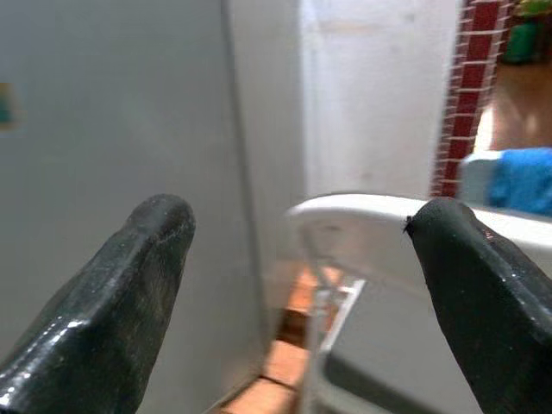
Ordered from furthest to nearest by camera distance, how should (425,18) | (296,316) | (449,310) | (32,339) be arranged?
(296,316) → (425,18) → (449,310) → (32,339)

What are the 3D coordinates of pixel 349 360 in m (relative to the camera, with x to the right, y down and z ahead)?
(0.114, 0.240, 0.524)

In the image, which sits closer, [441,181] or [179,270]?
[179,270]

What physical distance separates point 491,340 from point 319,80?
0.825 m

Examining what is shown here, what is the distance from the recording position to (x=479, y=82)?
2.207ft

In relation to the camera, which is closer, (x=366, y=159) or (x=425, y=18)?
(x=425, y=18)

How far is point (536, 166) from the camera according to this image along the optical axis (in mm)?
527

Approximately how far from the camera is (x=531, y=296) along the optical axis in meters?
0.061

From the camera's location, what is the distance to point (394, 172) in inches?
33.96

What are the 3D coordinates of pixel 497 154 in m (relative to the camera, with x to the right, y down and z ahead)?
(0.370, -0.080, 0.569)

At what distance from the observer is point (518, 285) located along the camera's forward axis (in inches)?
2.47

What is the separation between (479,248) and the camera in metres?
0.072

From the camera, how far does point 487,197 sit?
59.5 centimetres

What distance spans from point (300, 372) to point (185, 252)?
2.487 feet

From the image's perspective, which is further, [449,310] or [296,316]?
[296,316]

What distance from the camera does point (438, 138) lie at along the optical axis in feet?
2.526

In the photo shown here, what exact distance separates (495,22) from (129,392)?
787 mm

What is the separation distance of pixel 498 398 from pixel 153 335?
0.231 feet

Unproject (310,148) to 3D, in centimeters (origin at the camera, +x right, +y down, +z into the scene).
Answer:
(9.4, -14.3, 91.0)

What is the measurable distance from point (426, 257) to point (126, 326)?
0.076m

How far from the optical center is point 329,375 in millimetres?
509

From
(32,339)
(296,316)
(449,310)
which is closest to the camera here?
(32,339)
